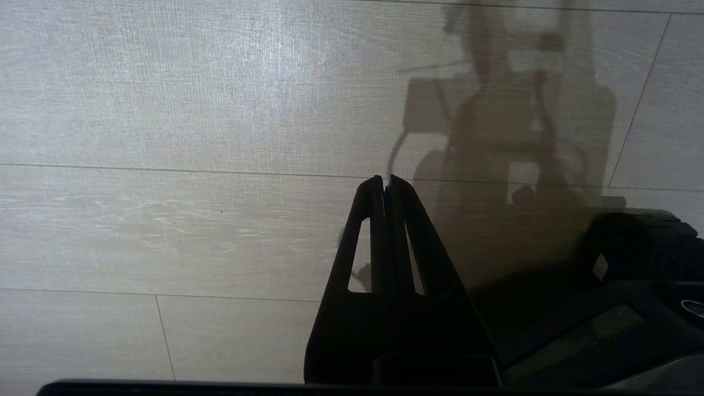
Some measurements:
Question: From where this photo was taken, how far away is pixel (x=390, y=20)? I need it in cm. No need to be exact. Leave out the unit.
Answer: 37

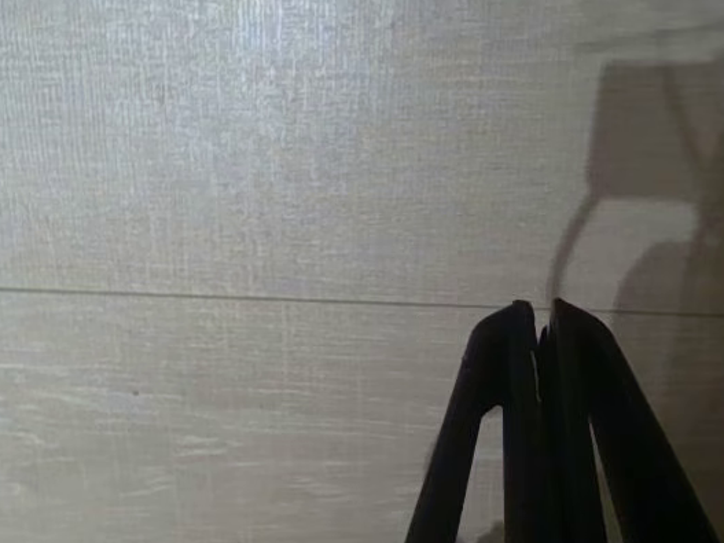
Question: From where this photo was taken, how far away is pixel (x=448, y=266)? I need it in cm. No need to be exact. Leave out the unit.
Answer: 44

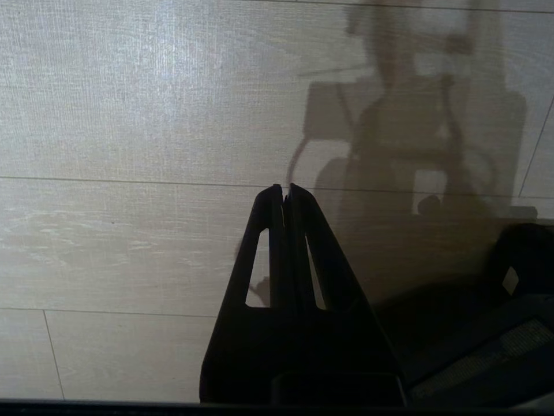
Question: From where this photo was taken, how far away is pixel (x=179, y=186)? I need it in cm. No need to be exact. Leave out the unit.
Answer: 44

